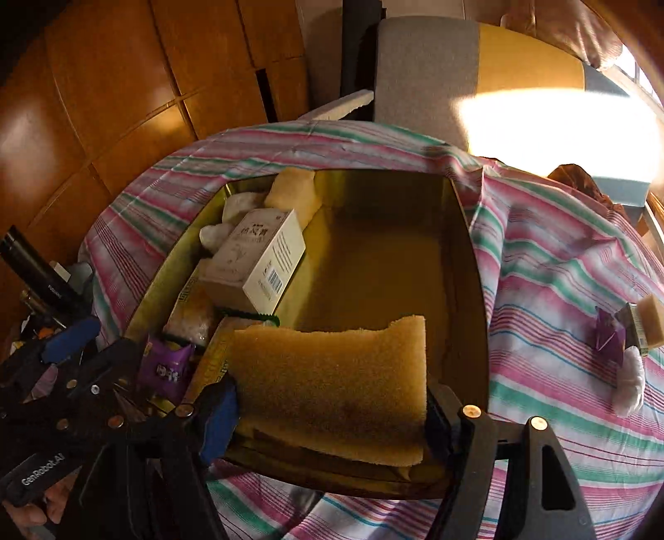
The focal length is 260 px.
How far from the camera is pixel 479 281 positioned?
0.495 ft

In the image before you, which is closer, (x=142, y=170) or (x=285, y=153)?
(x=285, y=153)

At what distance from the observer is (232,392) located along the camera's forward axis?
9.0cm

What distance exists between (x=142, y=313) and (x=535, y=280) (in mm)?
390

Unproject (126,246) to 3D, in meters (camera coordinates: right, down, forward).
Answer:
(-0.362, -0.079, 0.352)

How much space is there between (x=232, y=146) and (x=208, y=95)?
48.4cm

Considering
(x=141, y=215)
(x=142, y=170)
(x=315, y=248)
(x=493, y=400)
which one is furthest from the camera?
(x=142, y=170)

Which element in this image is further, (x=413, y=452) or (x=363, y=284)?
(x=363, y=284)

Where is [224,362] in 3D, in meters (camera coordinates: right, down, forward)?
(-0.075, 0.053, 0.173)

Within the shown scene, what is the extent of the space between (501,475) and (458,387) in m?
0.08

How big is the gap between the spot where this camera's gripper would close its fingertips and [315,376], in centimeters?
4.2

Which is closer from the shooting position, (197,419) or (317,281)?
(197,419)

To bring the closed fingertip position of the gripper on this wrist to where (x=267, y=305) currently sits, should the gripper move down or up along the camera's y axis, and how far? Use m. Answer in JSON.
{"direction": "up", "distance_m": 0.024}

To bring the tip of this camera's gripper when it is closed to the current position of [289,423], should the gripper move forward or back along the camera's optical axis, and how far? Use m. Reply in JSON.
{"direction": "back", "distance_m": 0.041}

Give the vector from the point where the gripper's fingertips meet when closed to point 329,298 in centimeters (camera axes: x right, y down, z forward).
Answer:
(0.2, -2.9, 9.8)

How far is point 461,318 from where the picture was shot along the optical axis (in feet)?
0.60

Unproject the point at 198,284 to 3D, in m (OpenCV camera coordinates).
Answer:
(-0.122, -0.005, 0.223)

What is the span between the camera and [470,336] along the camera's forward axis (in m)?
0.16

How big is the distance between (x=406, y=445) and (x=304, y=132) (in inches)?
21.26

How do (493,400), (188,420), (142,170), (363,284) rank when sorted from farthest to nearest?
(142,170) > (363,284) > (493,400) > (188,420)

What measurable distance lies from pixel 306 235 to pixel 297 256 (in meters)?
0.04

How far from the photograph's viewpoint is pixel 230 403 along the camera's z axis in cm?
8.7

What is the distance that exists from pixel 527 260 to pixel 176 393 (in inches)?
14.42

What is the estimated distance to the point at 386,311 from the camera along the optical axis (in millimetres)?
212

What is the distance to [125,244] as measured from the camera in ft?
1.17

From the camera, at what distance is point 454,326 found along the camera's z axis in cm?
19.0

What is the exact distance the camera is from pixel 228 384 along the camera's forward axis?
9.2cm
